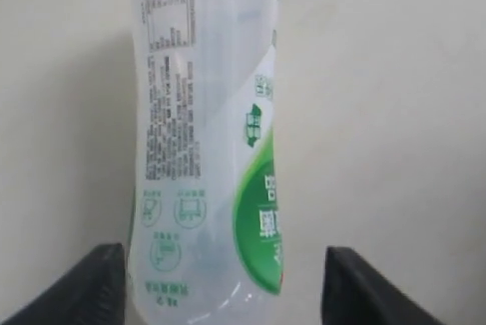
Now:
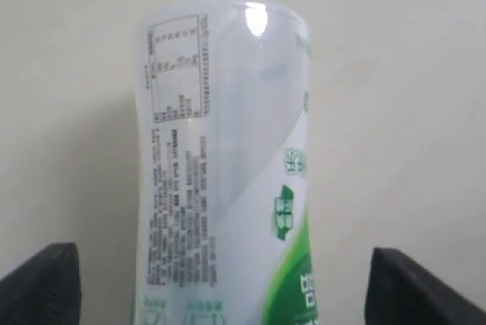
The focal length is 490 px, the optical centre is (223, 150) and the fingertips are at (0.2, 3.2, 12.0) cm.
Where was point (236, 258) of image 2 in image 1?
[215, 158]
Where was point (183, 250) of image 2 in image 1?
[174, 152]
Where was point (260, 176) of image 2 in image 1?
[235, 95]
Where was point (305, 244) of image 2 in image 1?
[270, 152]
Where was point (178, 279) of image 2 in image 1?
[170, 174]
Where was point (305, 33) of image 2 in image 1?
out of view
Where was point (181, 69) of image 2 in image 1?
[171, 6]
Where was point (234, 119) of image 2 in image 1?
[215, 48]
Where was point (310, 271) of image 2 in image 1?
[273, 174]
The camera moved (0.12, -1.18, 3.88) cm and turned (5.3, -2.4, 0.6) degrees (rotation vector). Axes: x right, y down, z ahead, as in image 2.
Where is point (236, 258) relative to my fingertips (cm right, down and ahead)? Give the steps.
Same point in image 1: (215, 158)
Lens distortion: small
Corrected for the turn = (215, 158) rotated by (-5.3, 2.4, -0.6) degrees = (236, 204)
Parallax in y = 204 - 258 = -54 px
Pixels from centre = 204 - 150 = 54 px
Depth = (focal length × move down - pixels from centre × move ahead) / parallax = (490 × (-1.18) - 54 × 3.88) / (-54) = (-578.2 - 209.52) / (-54) = -787.72 / (-54) = 14.6 cm
Right of the camera = (x - centre x) × depth / focal length = (236 - 223) × 14.6 / 490 = 0.4 cm
Down from the camera = (y - centre y) × depth / focal length = (258 - 150) × 14.6 / 490 = 3.2 cm
From the fingertips = (right, down, depth) - fingertips = (0.4, 3.2, 14.6) - (0.2, 3.2, 12.0) = (0.2, 0.0, 2.6) cm
Between the fingers? no
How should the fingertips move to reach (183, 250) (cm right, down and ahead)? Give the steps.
Same point in image 1: (174, 152)
Lens distortion: small
Corrected for the turn = (174, 152) rotated by (-5.3, 2.4, -0.6) degrees = (195, 198)
Parallax in y = 198 - 250 = -52 px
Pixels from centre = 198 - 150 = 48 px
Depth = (focal length × move down - pixels from centre × move ahead) / parallax = (490 × (-1.18) - 48 × 3.88) / (-52) = (-578.2 - 186.24) / (-52) = -764.44 / (-52) = 14.7 cm
Right of the camera = (x - centre x) × depth / focal length = (183 - 223) × 14.7 / 490 = -1.2 cm
Down from the camera = (y - centre y) × depth / focal length = (250 - 150) × 14.7 / 490 = 3.0 cm
From the fingertips = (right, down, depth) - fingertips = (-1.2, 3.0, 14.7) - (0.2, 3.2, 12.0) = (-1.4, -0.2, 2.7) cm
Between the fingers? no
